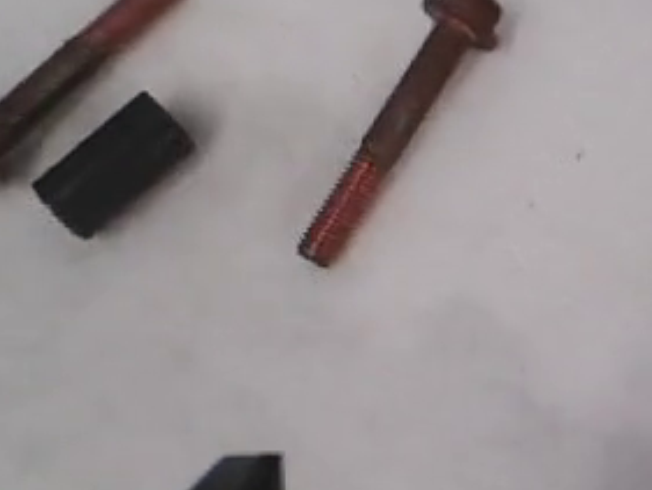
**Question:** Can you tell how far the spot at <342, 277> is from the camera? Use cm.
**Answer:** 25.6 cm.

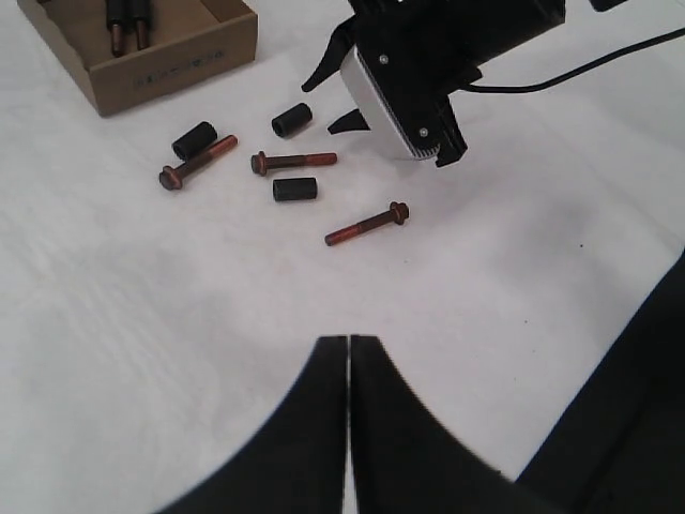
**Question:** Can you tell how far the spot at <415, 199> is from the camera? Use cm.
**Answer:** 45.2 cm.

